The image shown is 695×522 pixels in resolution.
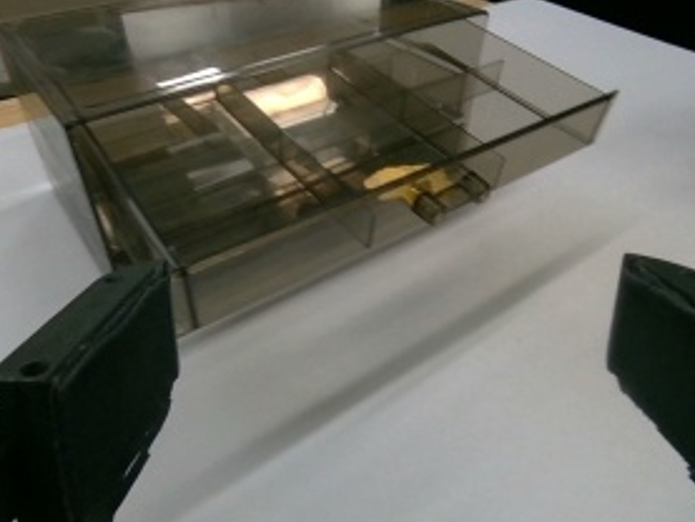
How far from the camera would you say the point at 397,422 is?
231 mm

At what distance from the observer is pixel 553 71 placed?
0.282 meters

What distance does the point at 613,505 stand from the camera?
20.8cm

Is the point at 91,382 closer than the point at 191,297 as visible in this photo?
Yes

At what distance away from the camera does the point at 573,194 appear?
360mm

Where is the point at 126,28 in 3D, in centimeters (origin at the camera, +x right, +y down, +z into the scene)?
(-11.6, -12.2, 28.1)

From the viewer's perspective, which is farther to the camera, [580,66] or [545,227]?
[580,66]

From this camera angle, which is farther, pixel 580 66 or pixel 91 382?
pixel 580 66

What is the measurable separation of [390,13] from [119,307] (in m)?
0.288

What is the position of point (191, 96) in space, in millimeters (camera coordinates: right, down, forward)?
(-66, -70, 228)

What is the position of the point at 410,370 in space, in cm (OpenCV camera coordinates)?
(2.9, 5.0, 25.1)

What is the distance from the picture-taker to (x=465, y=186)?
22.2 cm

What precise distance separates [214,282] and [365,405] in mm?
99

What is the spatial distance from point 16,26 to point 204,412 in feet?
0.727

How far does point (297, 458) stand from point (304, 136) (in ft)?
0.502

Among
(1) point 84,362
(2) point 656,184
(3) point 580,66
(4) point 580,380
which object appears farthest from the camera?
(3) point 580,66

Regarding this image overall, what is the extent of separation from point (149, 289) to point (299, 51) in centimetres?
20.6

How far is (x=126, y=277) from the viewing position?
3.50 inches

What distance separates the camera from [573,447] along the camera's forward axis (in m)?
0.225

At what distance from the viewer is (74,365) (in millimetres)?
66

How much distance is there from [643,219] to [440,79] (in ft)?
0.518

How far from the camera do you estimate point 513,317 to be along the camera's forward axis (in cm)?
27.7

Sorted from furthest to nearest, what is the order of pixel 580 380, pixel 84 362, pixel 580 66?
pixel 580 66 > pixel 580 380 > pixel 84 362
